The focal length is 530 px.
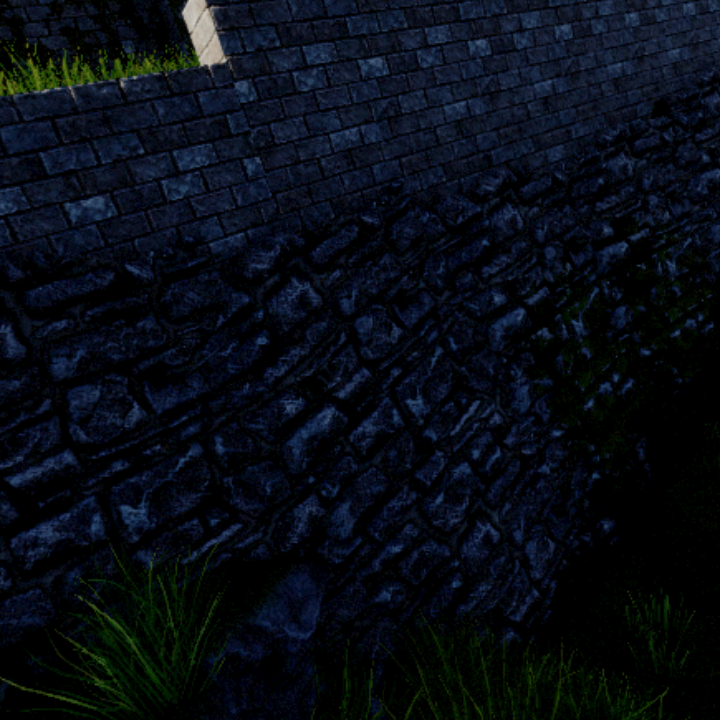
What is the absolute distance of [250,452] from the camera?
4455mm

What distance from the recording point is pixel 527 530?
18.8 ft

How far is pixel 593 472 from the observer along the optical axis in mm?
6337

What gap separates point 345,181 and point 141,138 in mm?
1864

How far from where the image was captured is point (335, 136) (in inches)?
204

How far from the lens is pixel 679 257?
788 cm

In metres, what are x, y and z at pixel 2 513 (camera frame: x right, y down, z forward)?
(-2.44, 1.06, 3.47)

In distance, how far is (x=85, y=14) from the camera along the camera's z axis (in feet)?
26.5

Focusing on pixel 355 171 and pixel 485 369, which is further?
pixel 485 369

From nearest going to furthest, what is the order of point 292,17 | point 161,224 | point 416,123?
point 161,224 < point 292,17 < point 416,123

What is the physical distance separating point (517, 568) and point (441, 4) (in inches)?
235

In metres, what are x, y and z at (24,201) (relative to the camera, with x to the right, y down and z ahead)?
(-2.41, -1.12, 3.82)

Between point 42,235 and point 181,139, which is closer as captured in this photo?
point 42,235

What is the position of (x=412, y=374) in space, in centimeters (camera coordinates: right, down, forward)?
(53, 17, 539)

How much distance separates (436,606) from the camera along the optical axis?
4585 millimetres

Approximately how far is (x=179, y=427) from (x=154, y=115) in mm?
2482

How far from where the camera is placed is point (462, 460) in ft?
18.0

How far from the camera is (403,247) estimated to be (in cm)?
554

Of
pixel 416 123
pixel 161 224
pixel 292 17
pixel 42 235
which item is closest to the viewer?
pixel 42 235

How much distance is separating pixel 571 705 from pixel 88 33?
34.0 feet

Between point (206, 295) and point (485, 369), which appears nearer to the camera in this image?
point (206, 295)

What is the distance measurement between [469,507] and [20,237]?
180 inches

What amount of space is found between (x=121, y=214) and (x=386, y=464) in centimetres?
315
